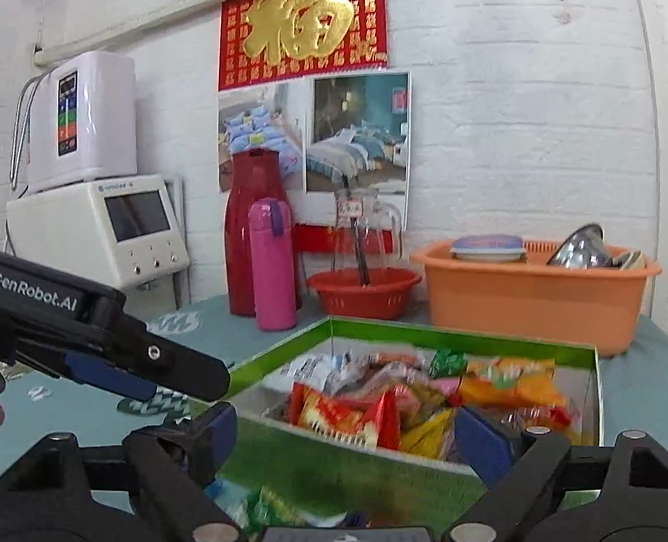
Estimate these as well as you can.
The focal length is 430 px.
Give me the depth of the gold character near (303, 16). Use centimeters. 74.6 centimeters
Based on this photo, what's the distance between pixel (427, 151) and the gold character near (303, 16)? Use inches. 14.3 inches
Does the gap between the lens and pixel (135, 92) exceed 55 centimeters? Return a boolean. true
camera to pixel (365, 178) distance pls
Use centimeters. 75.0 centimeters
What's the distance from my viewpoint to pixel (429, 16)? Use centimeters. 67.2 centimeters
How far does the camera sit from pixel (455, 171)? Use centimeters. 71.3 centimeters
